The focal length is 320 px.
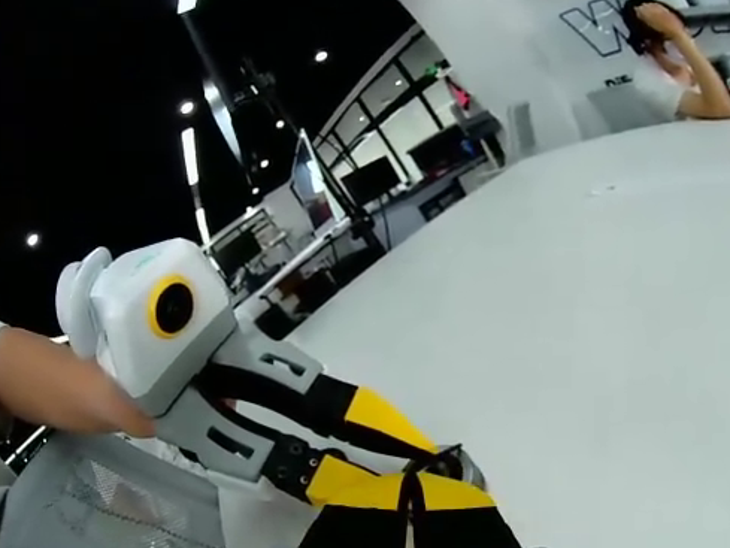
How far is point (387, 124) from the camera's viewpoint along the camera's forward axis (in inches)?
151.38

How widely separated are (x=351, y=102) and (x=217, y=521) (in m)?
4.31

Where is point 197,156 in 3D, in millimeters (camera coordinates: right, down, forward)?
(-1719, -1233, 2742)

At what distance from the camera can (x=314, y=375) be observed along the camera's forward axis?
0.15 m

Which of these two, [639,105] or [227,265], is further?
[227,265]

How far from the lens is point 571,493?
0.274 feet

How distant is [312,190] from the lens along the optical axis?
0.79m

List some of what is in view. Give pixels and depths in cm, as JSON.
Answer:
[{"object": "wheel", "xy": [453, 465], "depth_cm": 11.7}]

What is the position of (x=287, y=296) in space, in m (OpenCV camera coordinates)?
(-0.888, 0.239, 3.526)

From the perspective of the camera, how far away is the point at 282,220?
15.776 ft

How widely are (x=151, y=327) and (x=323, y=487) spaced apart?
95 mm

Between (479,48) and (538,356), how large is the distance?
8.361 ft

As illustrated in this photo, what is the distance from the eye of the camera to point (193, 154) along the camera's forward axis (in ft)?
8.56

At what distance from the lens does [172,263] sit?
11.9 centimetres

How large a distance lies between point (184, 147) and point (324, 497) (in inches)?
122.85

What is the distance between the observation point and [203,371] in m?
0.15

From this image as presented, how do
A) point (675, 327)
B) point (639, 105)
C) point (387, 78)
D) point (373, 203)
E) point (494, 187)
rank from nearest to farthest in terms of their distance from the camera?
point (675, 327)
point (494, 187)
point (639, 105)
point (373, 203)
point (387, 78)

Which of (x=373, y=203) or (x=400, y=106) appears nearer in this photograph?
(x=373, y=203)
